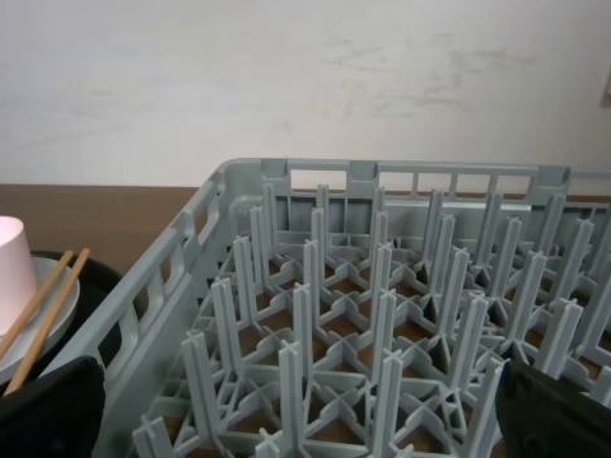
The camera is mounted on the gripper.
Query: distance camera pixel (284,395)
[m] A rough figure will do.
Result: ~0.23 m.
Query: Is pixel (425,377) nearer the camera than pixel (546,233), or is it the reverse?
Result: Pixel (425,377).
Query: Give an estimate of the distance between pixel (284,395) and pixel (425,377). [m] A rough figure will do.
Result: ~0.12 m.
